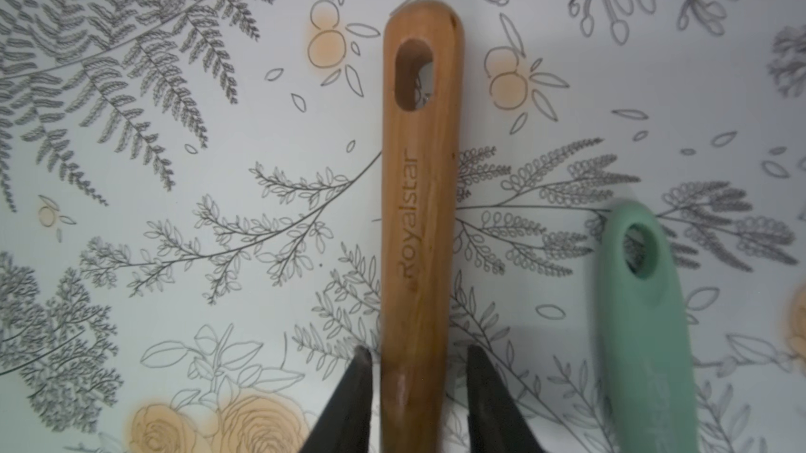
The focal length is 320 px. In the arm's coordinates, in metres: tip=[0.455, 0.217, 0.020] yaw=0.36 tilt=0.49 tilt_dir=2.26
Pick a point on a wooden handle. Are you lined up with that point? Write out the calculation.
Wooden handle: at (421, 191)
Where the gripper would land: (417, 365)
Error right in the picture ≈ 0.003 m
Error up in the picture ≈ 0.049 m
Picture right, in the arm's axes = (cos(yaw), sin(yaw)) = (cos(0.36), sin(0.36)) = (0.936, 0.352)
Picture up, in the arm's axes = (-sin(yaw), cos(yaw)) = (-0.352, 0.936)
Move = error right · picture right + error up · picture up = 0.003 · (0.936, 0.352) + 0.049 · (-0.352, 0.936) = (-0.014, 0.047) m
Goal = tip + move = (0.455, 0.217) + (-0.014, 0.047) = (0.441, 0.264) m
Distance to move = √((-0.014)² + 0.047²) = 0.049 m
Lined up (within 0.02 m)? 0.049 ≥ 0.02, so no
